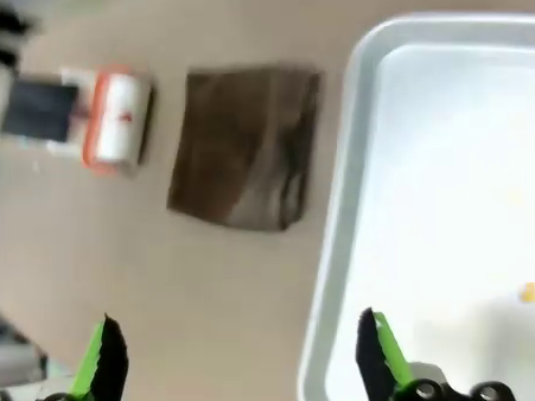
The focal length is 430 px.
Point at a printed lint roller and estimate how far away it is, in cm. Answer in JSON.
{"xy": [113, 140], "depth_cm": 49.7}
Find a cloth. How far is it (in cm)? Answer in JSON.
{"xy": [240, 172], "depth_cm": 41.9}
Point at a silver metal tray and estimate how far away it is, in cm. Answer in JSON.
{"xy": [466, 196], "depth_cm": 29.6}
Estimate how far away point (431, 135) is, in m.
0.318
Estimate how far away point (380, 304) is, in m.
0.329
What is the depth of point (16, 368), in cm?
206.5
